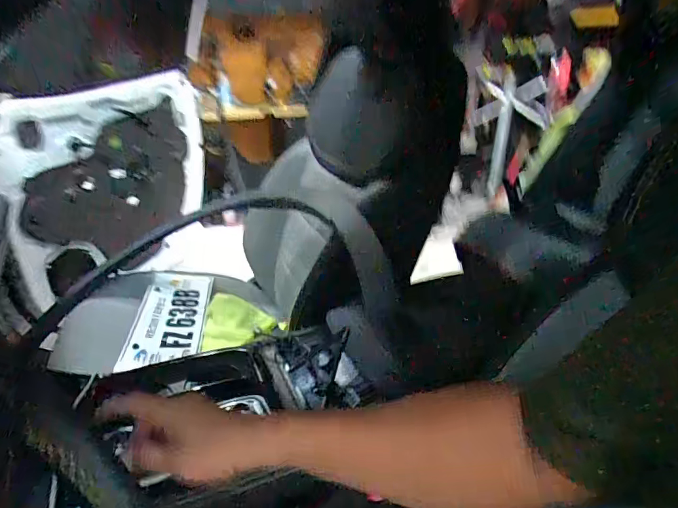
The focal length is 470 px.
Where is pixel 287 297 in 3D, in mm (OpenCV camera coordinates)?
(-128, 108, 1153)

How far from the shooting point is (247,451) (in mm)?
383

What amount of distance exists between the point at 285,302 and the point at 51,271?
72.2 cm

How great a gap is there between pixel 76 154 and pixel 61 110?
134 mm

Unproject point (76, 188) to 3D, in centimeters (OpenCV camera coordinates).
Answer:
(-81.0, -20.1, 140.2)

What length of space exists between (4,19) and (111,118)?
456 mm

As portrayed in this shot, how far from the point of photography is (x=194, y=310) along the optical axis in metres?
1.02

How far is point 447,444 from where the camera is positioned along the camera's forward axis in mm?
371

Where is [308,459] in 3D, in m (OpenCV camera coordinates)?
(-0.026, 0.170, 0.385)

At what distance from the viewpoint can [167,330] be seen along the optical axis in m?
0.94

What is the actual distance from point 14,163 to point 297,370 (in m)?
1.11

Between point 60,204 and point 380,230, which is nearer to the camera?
point 380,230

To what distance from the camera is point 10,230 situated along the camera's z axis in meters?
1.22

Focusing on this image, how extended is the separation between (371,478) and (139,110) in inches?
67.01

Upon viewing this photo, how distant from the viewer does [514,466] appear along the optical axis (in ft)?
1.18

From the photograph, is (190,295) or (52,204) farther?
(52,204)

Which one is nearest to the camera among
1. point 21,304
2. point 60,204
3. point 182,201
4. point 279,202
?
point 279,202

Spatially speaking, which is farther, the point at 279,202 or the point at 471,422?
the point at 279,202

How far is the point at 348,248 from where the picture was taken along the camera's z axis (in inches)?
29.61

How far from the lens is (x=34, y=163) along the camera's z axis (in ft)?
4.27

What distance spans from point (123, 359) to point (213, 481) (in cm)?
60.9

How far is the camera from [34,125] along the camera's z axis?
1.25 m

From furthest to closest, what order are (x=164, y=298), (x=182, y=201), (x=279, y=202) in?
(x=182, y=201), (x=164, y=298), (x=279, y=202)
